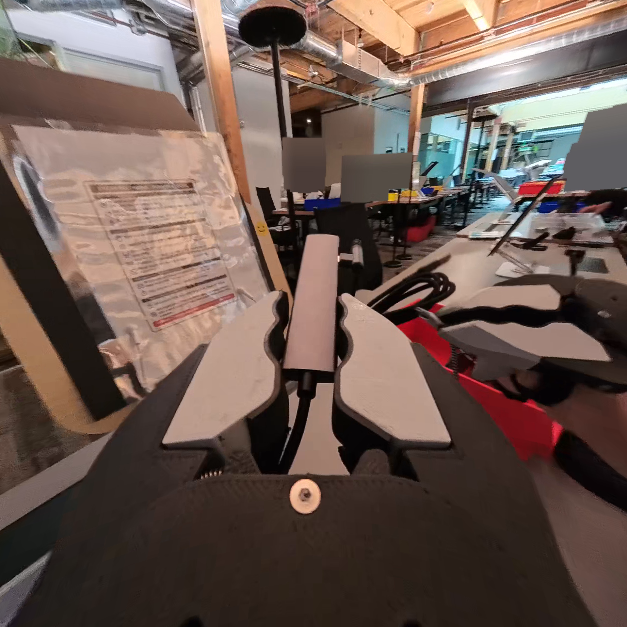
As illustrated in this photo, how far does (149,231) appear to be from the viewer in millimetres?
327

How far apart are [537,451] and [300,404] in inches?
15.59

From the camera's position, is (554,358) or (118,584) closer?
(118,584)

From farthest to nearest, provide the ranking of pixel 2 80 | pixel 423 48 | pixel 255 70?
pixel 423 48, pixel 255 70, pixel 2 80

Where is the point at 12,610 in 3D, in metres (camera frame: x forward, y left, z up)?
(0.243, 0.278, -0.274)

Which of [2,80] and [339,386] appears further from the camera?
[2,80]

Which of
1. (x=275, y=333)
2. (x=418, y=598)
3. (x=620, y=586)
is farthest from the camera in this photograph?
(x=620, y=586)

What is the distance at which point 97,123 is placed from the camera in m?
0.305

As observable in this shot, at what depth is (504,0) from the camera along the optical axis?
13.173 ft

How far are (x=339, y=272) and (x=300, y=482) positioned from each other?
105.6cm

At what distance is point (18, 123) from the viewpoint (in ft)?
0.827

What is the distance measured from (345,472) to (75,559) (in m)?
0.372

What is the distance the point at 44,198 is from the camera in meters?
0.263

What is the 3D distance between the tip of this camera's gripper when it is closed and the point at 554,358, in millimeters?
149

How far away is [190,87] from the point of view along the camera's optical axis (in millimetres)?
3776

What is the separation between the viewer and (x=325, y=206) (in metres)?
2.452

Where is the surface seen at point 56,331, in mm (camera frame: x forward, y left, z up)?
(267, 260, -18)

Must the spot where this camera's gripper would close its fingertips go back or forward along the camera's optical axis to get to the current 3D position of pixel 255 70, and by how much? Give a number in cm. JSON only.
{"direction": "forward", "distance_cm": 434.4}

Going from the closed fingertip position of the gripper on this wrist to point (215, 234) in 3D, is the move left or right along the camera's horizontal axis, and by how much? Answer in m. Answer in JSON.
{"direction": "left", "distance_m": 0.144}

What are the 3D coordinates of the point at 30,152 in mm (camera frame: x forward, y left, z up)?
(257, 276, 157)

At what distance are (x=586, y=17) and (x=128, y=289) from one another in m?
6.485

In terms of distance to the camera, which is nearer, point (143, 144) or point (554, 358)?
point (554, 358)

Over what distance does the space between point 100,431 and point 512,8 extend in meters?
6.905

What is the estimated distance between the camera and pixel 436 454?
2.39 inches

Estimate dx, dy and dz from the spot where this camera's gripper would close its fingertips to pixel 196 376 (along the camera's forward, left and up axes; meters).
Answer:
(-0.063, 0.035, -0.028)

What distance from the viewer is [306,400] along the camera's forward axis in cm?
10.7

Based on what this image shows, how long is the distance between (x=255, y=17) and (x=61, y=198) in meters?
1.906
